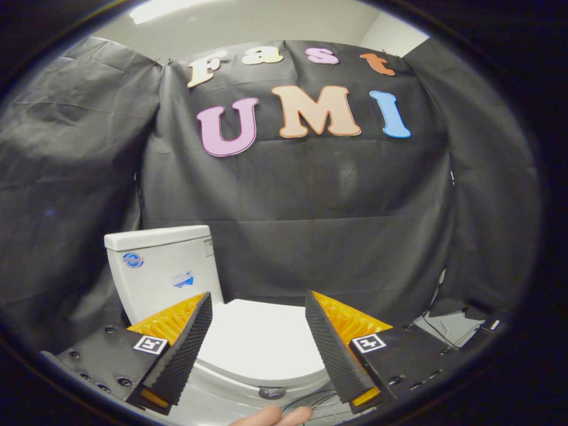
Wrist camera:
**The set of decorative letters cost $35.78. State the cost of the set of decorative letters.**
The set of decorative letters cost $35.78.

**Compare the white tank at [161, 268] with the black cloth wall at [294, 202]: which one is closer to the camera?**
white tank

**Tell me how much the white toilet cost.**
I can't tell what the toilet cost from the photo.

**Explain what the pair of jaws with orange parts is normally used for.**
The jaws are normally used for gripping and holding objects.

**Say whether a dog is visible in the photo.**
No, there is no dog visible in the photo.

